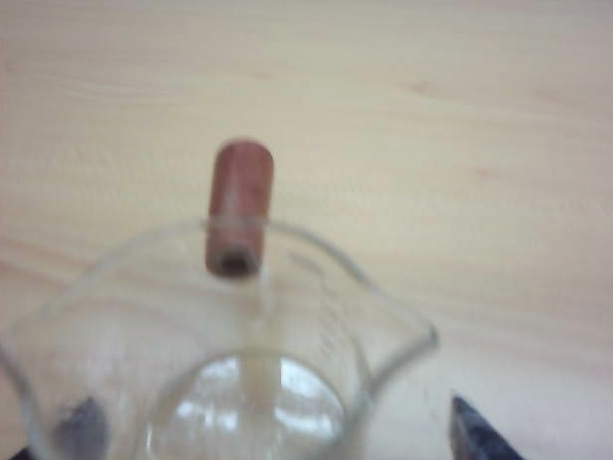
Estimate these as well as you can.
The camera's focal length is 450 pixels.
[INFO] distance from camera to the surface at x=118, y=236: 17.4 cm.
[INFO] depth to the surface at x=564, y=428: 11.9 cm.
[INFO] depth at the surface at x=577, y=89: 25.7 cm.
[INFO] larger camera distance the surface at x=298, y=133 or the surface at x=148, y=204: The surface at x=298, y=133.
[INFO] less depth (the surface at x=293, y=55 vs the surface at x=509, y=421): The surface at x=509, y=421.
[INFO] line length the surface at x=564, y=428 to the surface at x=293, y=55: 25.5 cm.
